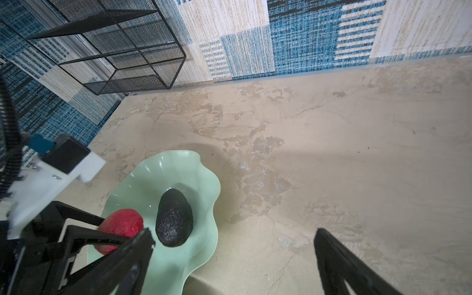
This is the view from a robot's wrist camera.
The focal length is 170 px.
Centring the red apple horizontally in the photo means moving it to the right.
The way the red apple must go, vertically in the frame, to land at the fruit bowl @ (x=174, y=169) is up.
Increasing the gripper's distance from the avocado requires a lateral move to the right.
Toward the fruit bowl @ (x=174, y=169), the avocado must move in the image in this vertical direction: up.
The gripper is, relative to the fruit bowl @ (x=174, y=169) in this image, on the right.
